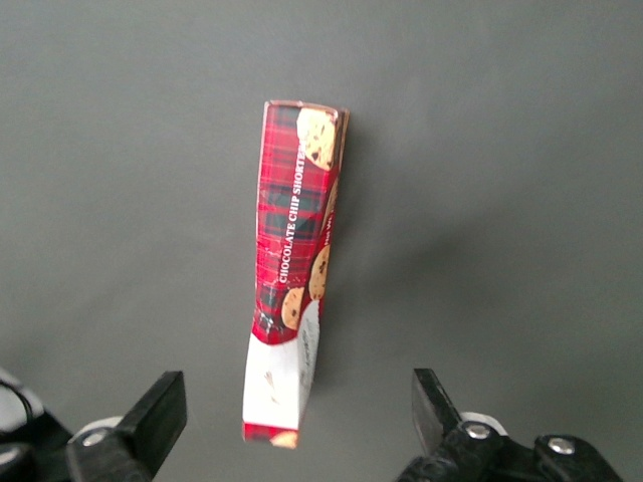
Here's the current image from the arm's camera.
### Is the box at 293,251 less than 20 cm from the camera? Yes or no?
No

